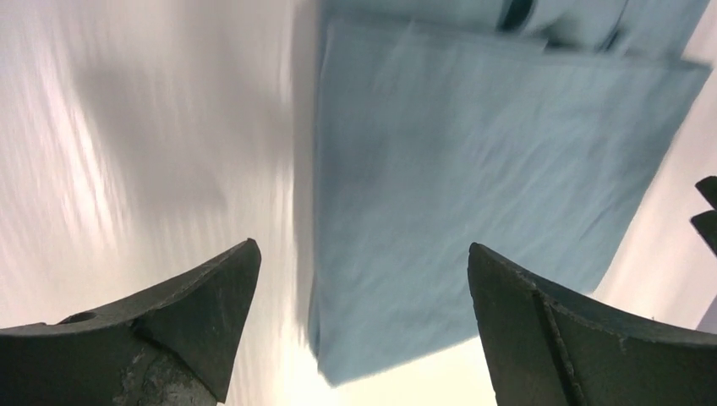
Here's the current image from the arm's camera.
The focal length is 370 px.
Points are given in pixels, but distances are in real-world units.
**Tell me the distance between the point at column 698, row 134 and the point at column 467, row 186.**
I'd say 0.276m.

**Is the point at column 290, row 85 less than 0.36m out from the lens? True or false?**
True.

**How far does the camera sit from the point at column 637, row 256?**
Depth: 0.388m.

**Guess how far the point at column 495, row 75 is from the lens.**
It's roughly 0.200m from the lens.

